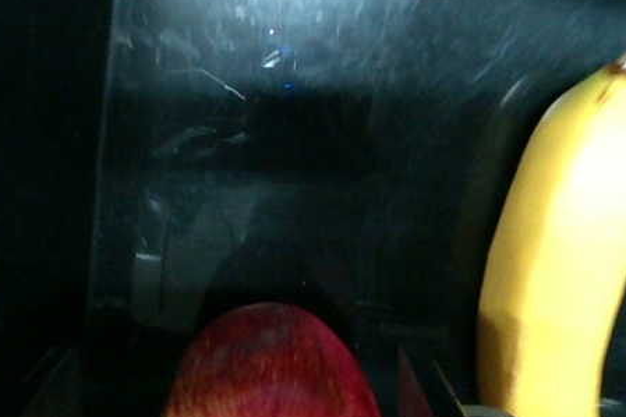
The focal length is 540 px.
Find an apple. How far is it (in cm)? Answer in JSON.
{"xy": [273, 400], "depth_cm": 15.0}
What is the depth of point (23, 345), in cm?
16.3
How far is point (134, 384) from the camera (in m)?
0.218
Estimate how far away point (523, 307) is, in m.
0.169
